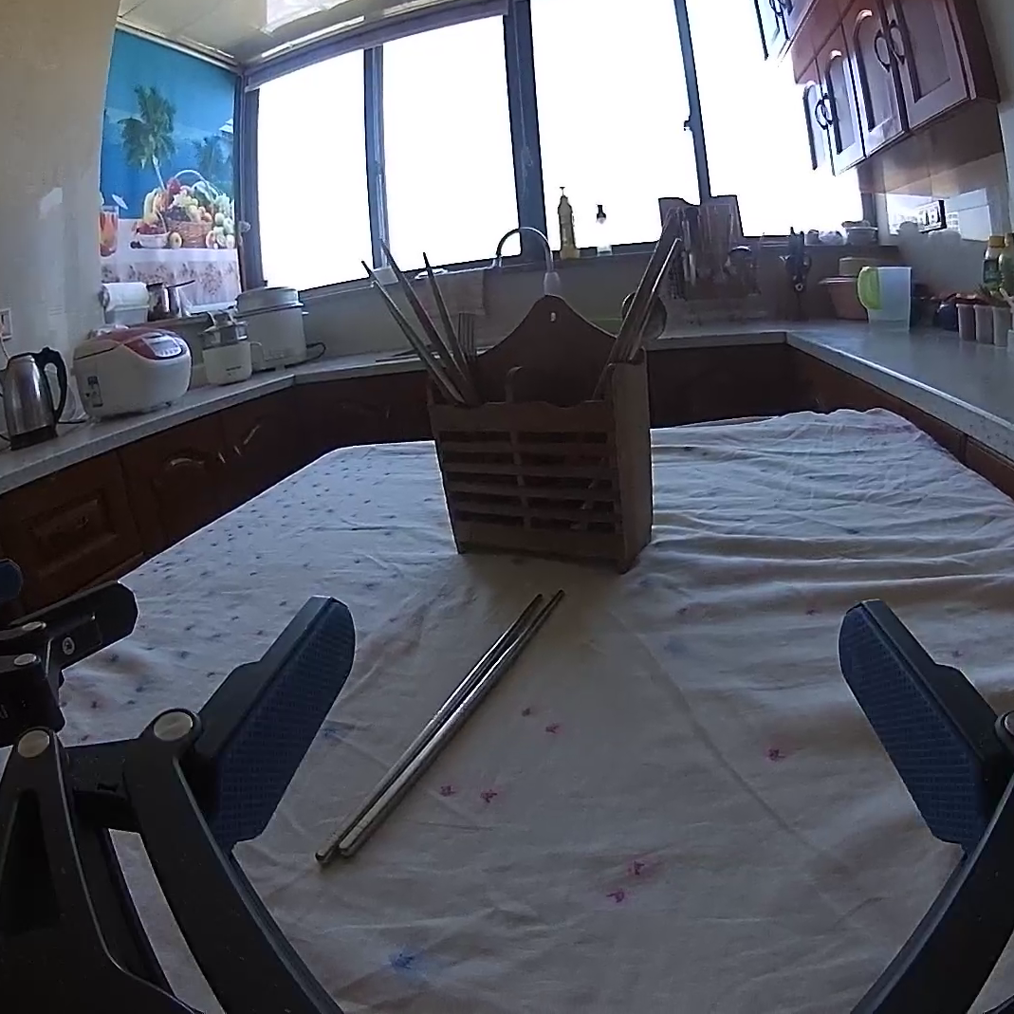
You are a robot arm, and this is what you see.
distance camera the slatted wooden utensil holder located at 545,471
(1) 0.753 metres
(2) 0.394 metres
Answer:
2
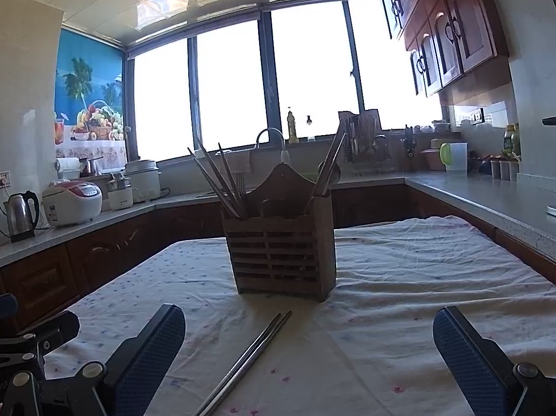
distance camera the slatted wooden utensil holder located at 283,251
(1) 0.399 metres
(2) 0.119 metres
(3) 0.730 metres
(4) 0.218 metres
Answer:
1
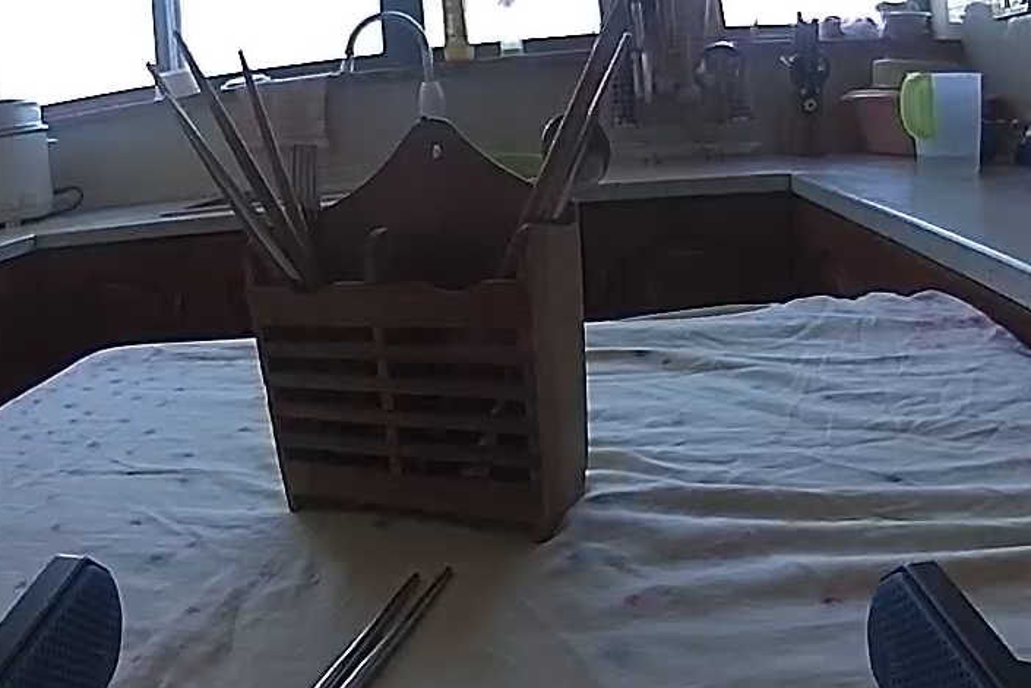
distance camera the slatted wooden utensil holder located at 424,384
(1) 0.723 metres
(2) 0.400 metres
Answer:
2
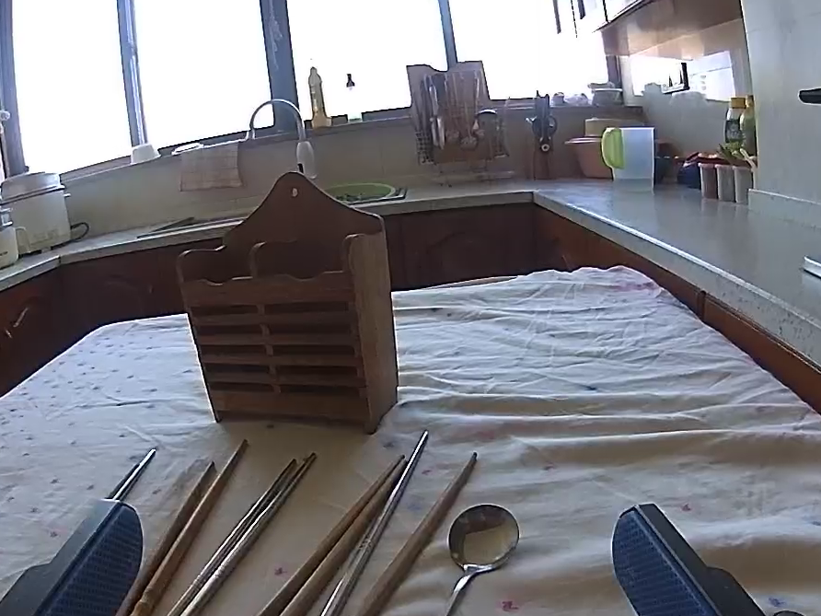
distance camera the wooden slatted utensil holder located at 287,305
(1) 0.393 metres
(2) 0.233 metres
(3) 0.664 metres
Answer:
1
